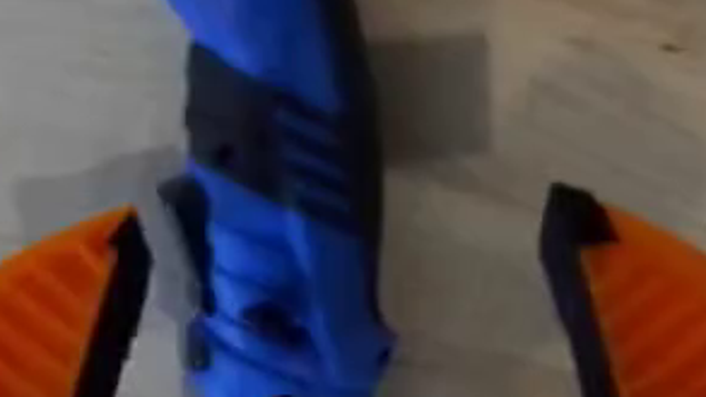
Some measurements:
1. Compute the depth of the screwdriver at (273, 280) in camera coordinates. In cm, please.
22.0 centimeters
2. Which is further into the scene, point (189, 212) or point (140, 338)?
point (140, 338)
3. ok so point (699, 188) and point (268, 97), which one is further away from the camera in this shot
point (699, 188)
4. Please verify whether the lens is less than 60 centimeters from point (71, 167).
yes
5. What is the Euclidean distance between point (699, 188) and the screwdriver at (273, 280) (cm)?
15.1 centimeters
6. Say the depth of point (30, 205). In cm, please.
24.0 centimeters
